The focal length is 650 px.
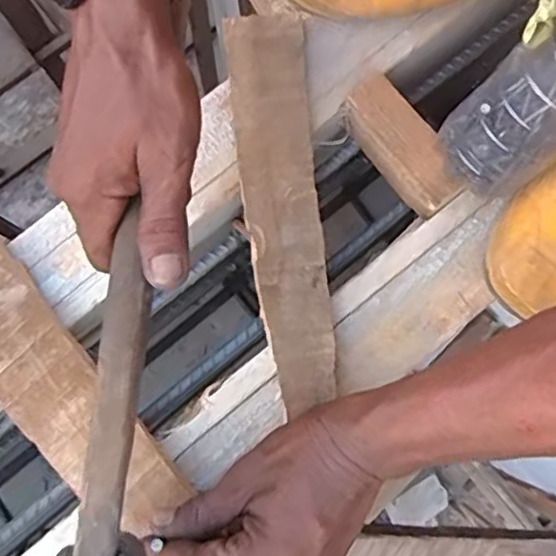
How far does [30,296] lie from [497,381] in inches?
11.35

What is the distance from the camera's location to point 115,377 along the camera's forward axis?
300 mm

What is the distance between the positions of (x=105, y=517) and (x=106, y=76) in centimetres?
19.5

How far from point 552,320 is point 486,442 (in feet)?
0.212

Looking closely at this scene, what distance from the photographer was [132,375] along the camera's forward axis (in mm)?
302

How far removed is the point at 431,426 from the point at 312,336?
117 mm

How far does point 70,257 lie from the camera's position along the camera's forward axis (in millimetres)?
440

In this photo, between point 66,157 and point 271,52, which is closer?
point 66,157

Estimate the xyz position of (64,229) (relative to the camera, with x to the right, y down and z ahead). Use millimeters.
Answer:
(-146, -35, 442)

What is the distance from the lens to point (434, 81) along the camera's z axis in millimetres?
499

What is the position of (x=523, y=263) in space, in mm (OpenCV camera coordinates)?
(154, -10, 407)

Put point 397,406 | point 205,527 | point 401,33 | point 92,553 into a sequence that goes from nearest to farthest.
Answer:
point 92,553 → point 397,406 → point 205,527 → point 401,33

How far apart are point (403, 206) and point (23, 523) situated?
34.4 centimetres

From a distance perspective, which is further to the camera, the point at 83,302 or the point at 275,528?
the point at 83,302

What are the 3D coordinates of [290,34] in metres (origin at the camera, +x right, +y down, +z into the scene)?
(0.008, -0.173, 0.442)

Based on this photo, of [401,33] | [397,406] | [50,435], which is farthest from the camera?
[401,33]

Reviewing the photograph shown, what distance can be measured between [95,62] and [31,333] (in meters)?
0.194

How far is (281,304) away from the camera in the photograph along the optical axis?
42.5cm

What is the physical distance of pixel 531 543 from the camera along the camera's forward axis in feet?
2.481

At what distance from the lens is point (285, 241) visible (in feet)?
1.405

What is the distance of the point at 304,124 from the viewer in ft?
1.437

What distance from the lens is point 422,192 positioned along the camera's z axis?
0.437 m

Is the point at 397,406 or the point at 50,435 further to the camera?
the point at 50,435
